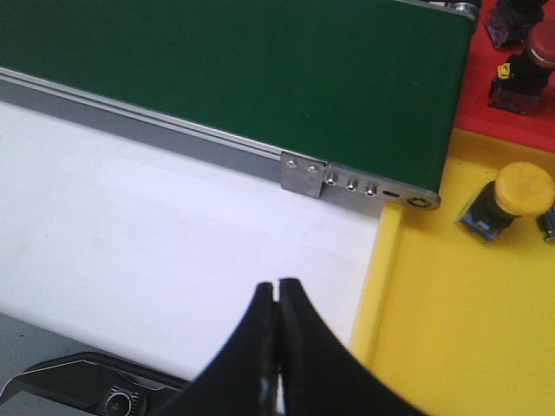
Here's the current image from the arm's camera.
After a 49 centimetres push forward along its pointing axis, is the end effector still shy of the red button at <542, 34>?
no
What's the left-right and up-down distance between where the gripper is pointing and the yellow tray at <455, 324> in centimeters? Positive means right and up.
(+13, -13)
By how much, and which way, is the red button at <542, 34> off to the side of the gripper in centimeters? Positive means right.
+20
